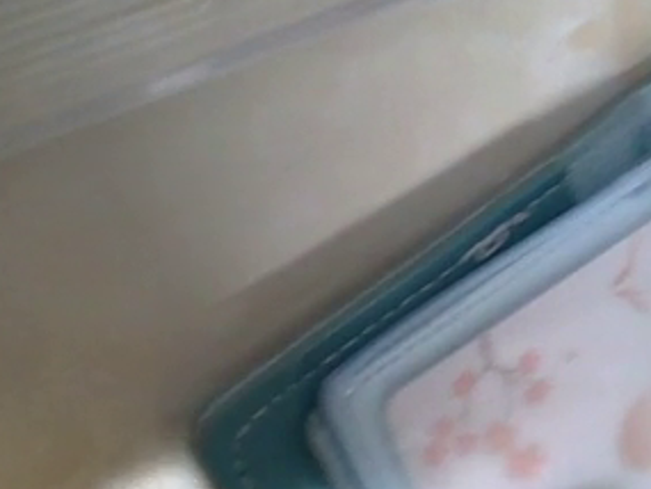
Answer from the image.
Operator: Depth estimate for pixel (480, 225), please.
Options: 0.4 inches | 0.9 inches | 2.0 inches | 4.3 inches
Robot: 4.3 inches
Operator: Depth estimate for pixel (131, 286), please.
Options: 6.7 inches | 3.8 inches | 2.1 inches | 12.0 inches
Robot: 3.8 inches
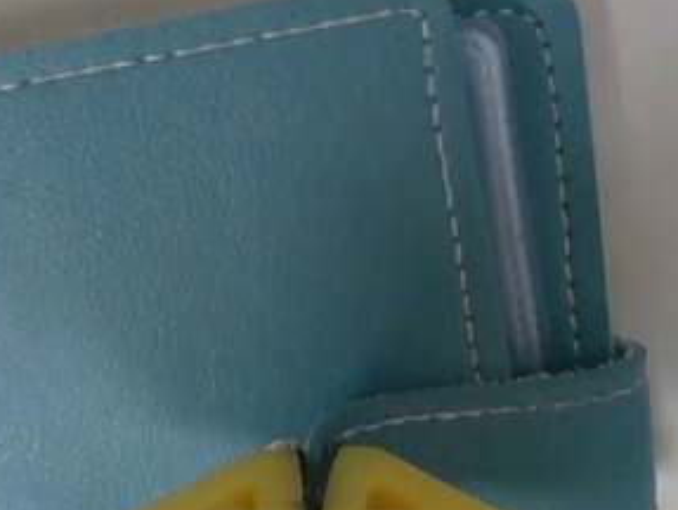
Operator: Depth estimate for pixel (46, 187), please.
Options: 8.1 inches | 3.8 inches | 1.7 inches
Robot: 3.8 inches
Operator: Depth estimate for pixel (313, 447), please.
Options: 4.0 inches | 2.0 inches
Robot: 4.0 inches
